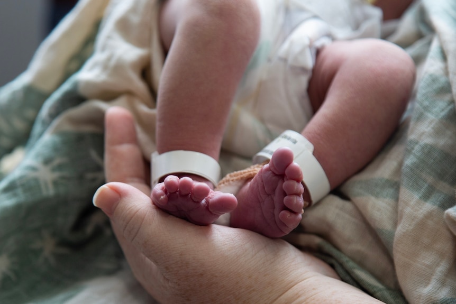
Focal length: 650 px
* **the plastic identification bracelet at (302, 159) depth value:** 37.7 cm.
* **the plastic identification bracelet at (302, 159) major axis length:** 4.4 cm.
